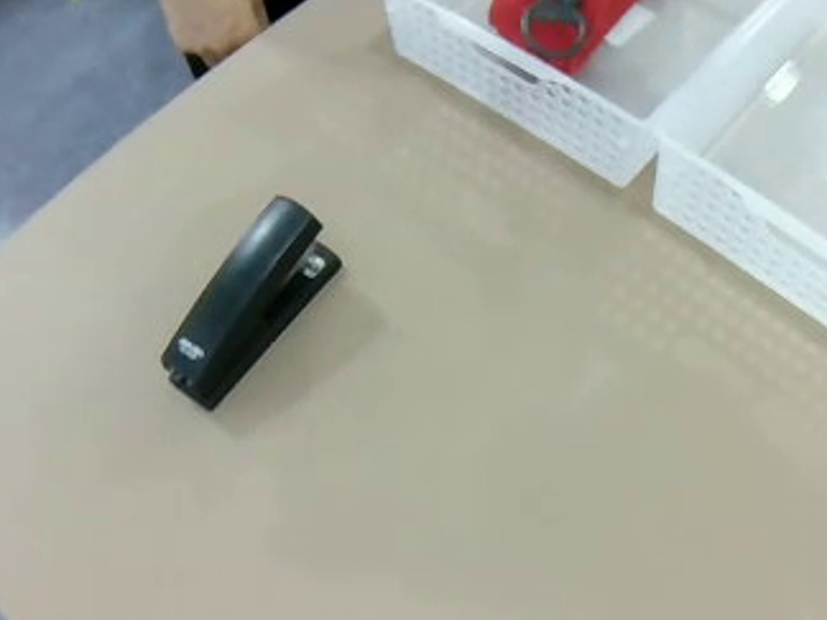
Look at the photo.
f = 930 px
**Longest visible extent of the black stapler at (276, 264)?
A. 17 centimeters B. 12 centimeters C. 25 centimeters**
B. 12 centimeters

